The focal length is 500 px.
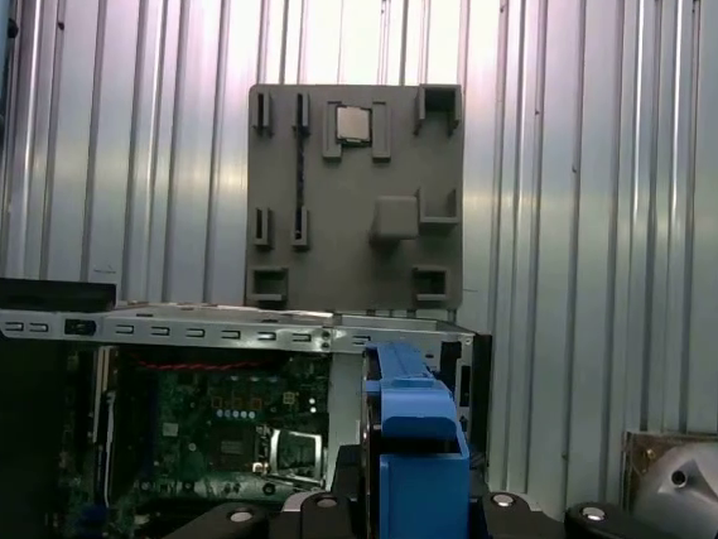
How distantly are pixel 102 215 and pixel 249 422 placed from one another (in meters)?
0.246

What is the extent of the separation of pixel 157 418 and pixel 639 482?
1.527 feet

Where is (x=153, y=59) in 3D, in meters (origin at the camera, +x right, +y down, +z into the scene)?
(-0.202, -0.206, 0.498)

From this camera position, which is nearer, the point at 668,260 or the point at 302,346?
the point at 302,346

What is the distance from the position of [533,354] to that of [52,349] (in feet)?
1.452

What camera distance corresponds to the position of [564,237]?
19.46 inches

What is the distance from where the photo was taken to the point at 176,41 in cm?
50.0

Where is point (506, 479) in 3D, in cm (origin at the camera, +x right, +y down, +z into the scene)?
(14.6, 20.7, 48.5)

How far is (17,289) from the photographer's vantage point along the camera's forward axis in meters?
0.344

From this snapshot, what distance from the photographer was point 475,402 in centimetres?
31.8

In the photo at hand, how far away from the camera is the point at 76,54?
49.9cm

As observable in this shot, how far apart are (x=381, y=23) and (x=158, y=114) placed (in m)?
0.240

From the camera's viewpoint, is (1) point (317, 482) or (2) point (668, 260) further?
(2) point (668, 260)

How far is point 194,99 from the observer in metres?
0.498

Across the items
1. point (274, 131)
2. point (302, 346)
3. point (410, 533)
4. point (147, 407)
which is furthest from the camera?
point (274, 131)

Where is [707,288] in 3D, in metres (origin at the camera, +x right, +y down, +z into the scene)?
(0.353, 0.019, 0.493)

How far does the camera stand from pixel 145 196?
49.3 centimetres

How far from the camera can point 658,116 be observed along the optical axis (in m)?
0.501

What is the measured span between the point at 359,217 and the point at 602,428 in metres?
0.320

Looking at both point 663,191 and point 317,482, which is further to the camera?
point 663,191

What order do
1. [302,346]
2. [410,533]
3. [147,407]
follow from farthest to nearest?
[147,407] > [302,346] > [410,533]

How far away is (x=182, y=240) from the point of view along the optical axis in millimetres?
492

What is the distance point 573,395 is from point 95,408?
1.487 feet
